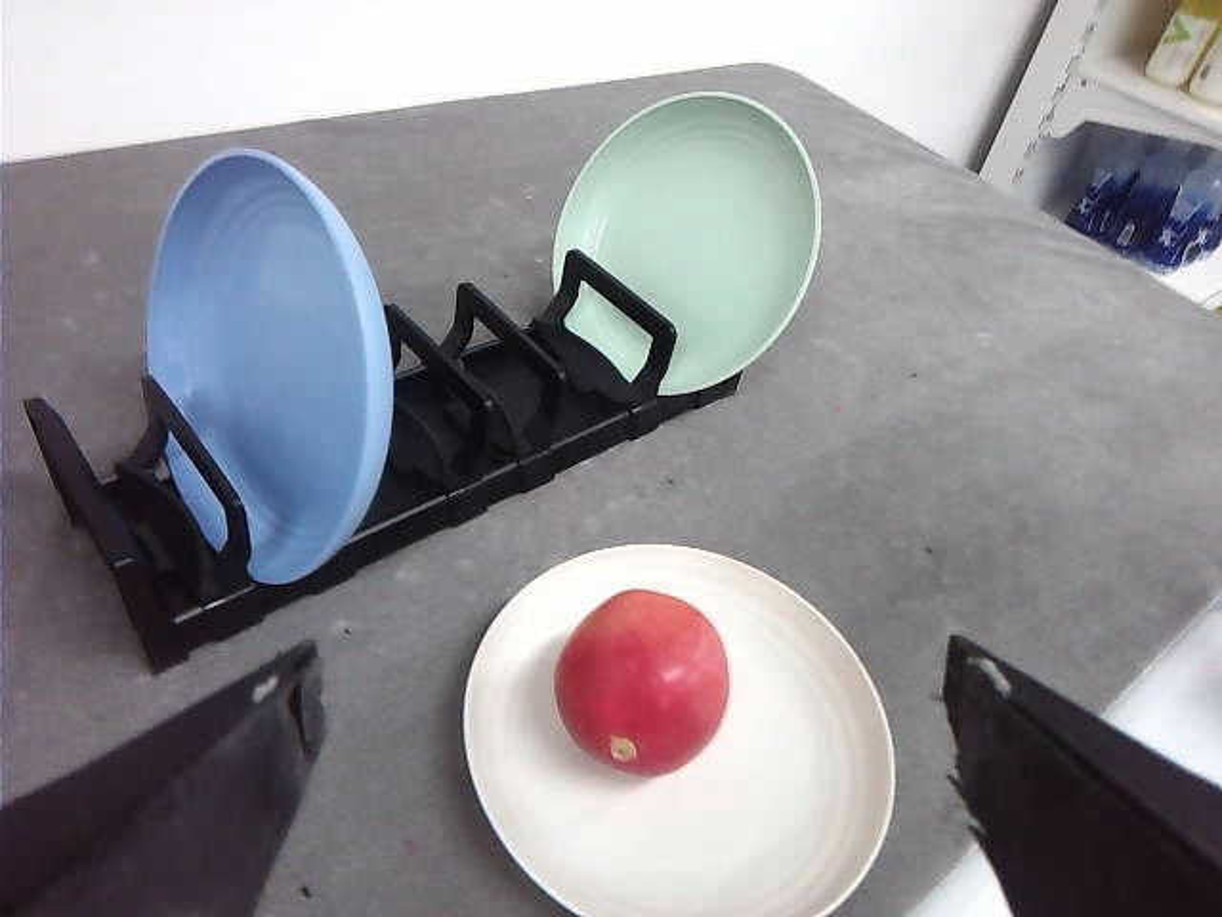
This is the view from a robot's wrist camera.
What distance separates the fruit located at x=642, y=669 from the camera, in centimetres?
36.8

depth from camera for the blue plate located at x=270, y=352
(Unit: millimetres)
441

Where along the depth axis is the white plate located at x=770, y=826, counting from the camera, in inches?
15.8

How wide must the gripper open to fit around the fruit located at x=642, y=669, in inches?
3.0

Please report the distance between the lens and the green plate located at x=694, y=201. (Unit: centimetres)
60.1

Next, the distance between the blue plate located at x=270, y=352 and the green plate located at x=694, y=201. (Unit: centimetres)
30.3

